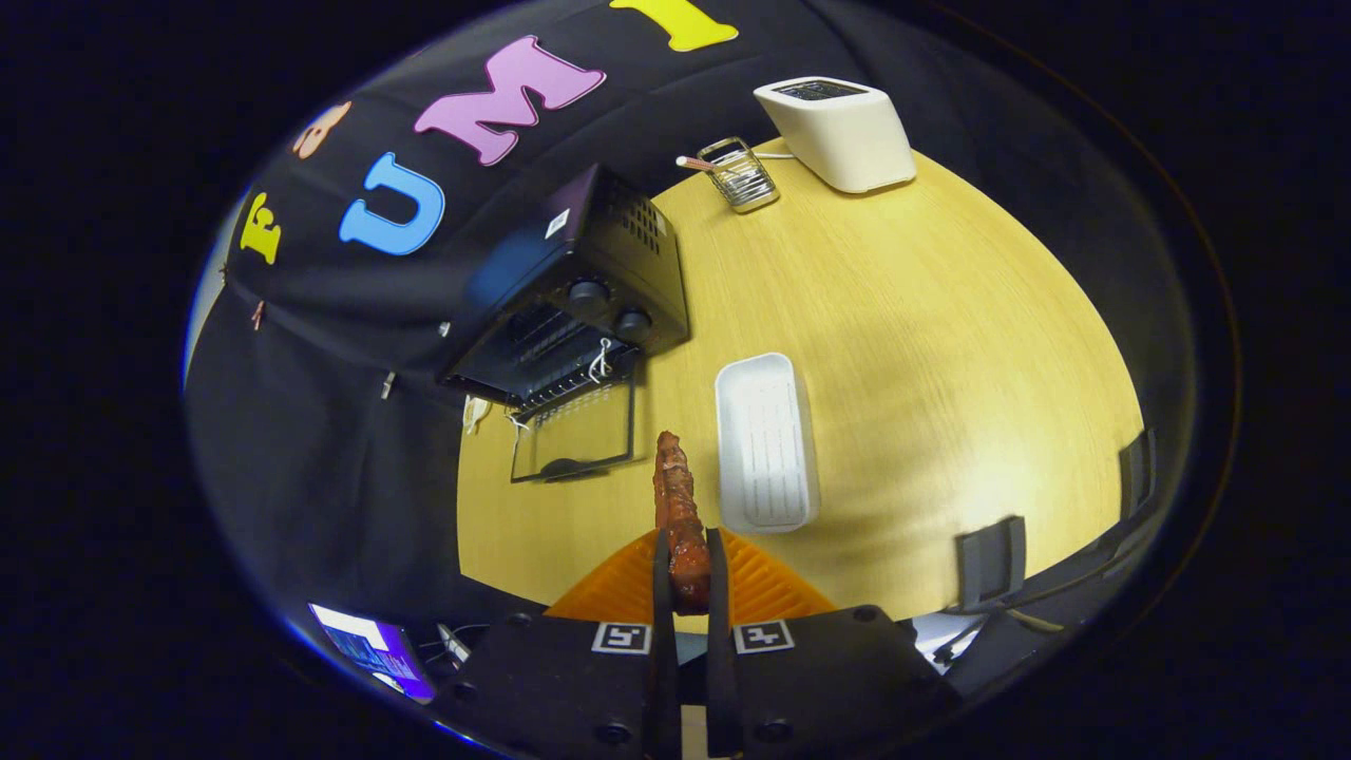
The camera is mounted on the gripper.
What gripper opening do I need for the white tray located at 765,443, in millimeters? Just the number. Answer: 79
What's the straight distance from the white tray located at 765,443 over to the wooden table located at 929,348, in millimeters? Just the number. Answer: 181
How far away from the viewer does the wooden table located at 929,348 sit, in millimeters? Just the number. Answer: 252
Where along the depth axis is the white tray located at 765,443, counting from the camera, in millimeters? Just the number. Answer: 286
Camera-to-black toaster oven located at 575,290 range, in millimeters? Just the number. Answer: 285
